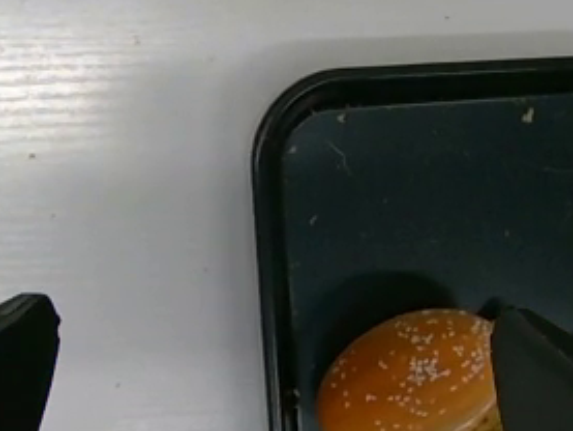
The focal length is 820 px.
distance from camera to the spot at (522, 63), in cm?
34.0 cm

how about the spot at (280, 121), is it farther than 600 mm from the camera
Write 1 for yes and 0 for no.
0

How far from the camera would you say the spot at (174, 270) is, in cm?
34.5 cm

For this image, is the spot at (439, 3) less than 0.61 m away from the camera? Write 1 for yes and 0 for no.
1

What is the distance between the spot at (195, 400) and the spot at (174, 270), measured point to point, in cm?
5.9 cm

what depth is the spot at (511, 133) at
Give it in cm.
36.2 cm

